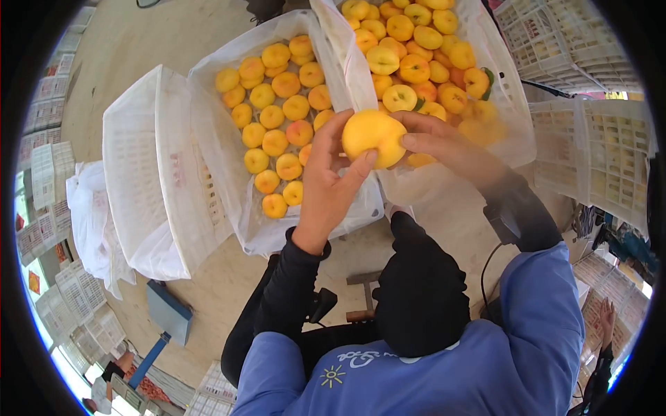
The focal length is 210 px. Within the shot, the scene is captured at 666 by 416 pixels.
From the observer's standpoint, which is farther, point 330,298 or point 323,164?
point 330,298

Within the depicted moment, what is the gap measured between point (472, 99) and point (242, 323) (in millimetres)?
753

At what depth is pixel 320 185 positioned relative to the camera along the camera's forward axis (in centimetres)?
22.7

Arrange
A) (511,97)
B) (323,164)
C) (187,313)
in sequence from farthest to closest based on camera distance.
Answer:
(187,313) → (511,97) → (323,164)

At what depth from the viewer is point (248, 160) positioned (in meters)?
0.542

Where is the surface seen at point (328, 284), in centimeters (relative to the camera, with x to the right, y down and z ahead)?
(-3.9, 27.5, 71.3)

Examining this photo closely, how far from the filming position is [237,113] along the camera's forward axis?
19.98 inches

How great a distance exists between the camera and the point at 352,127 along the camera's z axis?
219 mm

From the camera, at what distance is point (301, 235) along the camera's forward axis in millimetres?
246

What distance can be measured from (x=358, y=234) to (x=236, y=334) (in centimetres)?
46.6

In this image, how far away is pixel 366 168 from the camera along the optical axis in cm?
22.4

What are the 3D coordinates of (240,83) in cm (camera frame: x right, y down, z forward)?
(-27.3, -33.7, 47.0)

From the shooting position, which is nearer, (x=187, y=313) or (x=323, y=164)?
(x=323, y=164)

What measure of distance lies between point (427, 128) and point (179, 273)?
56.9cm

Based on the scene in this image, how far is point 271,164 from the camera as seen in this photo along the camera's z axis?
0.573 metres

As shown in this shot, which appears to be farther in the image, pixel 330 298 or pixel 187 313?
pixel 187 313

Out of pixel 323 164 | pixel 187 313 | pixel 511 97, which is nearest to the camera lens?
pixel 323 164

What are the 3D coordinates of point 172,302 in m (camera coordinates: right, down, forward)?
(-0.845, 0.490, 0.742)

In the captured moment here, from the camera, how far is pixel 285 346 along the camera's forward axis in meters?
0.240

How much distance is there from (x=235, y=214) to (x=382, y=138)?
0.409 meters

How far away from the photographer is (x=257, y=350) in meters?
0.225

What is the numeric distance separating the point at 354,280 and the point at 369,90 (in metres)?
0.577

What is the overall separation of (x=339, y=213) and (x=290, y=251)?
7.8 centimetres
